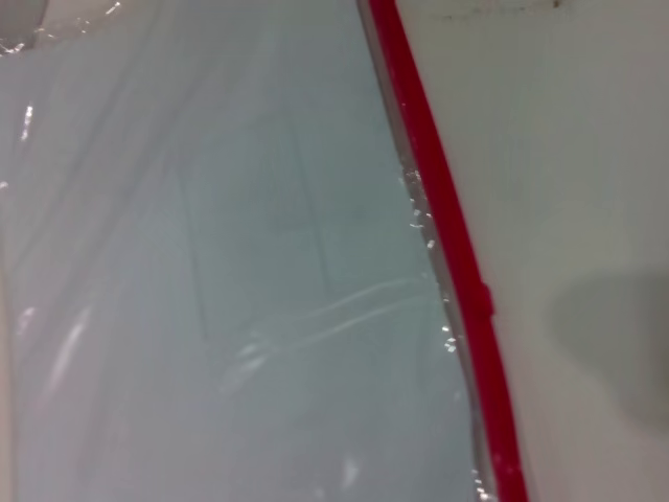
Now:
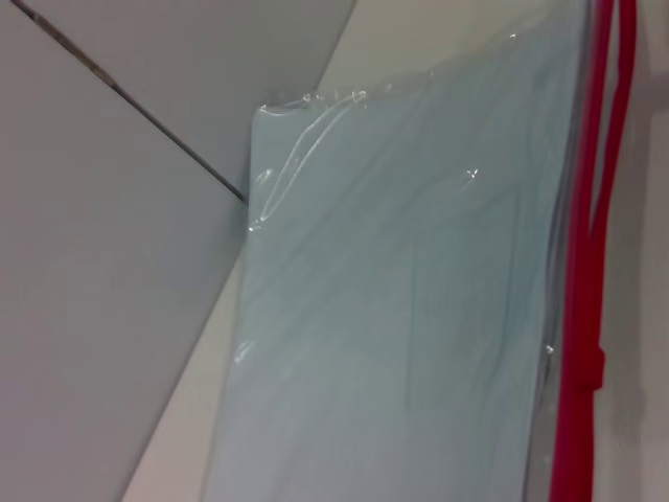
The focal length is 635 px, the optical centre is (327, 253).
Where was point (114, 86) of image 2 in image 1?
out of view
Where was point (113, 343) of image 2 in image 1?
out of view
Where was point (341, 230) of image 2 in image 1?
[97, 139]
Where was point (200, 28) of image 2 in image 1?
out of view
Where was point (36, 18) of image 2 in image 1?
out of view
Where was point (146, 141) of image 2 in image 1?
out of view
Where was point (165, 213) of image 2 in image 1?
out of view
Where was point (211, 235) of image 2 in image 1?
out of view
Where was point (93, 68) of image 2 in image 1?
out of view
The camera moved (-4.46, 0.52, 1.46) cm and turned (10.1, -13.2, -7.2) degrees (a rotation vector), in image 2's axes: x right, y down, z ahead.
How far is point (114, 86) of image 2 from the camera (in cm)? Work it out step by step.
In image 1: out of view, so can't triangulate
Depth by eye ≈ 32.6 cm
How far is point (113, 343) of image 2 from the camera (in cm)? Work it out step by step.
In image 1: out of view, so can't triangulate
Depth by eye ≈ 34.5 cm
